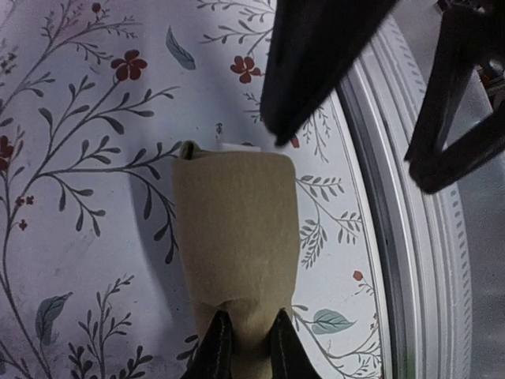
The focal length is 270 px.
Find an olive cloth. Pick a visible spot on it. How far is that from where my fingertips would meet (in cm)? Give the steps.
Where the fingertips would meet: at (251, 321), depth ≈ 9.4 cm
Olive cloth: at (237, 209), depth ≈ 8.1 cm
Forward = object depth - fingertip depth = 8.1 - 9.4 = -1.3 cm
Right of the fingertips ≈ -0.4 cm
Down from the fingertips ≈ -4.5 cm
Total distance = √(forward² + right² + down²) = √((-1.3)² + (-0.4)² + (-4.5)²) = 4.7 cm
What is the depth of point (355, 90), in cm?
18.7
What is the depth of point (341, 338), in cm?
13.2
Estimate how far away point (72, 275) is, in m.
0.086
